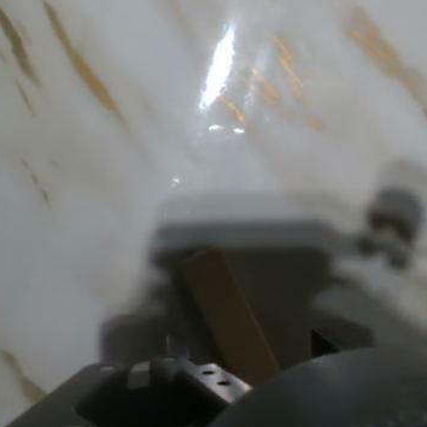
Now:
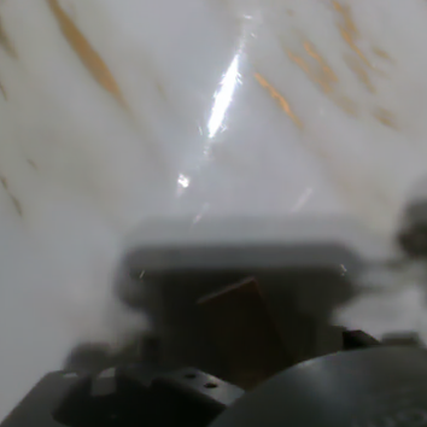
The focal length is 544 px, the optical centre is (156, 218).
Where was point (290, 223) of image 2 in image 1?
[246, 204]
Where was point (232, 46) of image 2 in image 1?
[200, 72]
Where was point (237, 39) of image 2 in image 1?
[203, 67]
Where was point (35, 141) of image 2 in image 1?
[56, 148]
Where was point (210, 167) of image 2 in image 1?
[186, 163]
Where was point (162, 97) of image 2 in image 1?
[149, 112]
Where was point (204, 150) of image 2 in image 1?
[181, 151]
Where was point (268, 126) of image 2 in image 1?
[228, 131]
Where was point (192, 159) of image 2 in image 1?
[173, 158]
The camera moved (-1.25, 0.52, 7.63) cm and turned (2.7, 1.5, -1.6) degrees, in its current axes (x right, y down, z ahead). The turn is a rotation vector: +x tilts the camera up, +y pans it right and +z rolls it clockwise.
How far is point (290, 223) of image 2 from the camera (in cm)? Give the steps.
In image 1: (246, 204)
Lens distortion: small
Without the rotation = (246, 204) rotated by (-2.7, -1.5, 1.6) degrees = (231, 232)
Disparity in x = 231 - 290 = -59 px
Pixels from centre = 231 - 156 = 75 px
Depth = (focal length × move right - pixels from centre × move ahead) / disparity = (544 × (-1.25) - 75 × 7.63) / (-59) = (-680 - 572.25) / (-59) = -1252.25 / (-59) = 21.2 cm
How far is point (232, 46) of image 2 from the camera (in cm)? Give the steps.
In image 1: (200, 72)
Lens distortion: small
Without the rotation = (200, 72) rotated by (-2.7, -1.5, 1.6) degrees = (189, 100)
Disparity in y = 100 - 46 = 54 px
Pixels from centre = 100 - 218 = -118 px
Depth = (focal length × move down - pixels from centre × move ahead) / disparity = (544 × 0.52 - (-118) × 7.63) / 54 = (282.88 - (-900.34)) / 54 = 1183.22 / 54 = 21.9 cm
